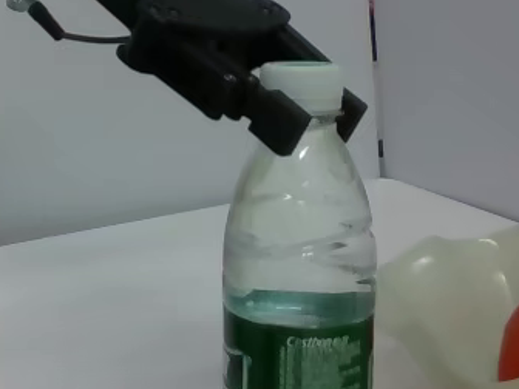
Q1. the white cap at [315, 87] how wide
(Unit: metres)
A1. 0.018 metres

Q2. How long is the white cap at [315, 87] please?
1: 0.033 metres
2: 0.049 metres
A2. 1

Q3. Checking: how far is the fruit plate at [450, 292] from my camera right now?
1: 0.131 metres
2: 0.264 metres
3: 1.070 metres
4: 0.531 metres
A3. 4

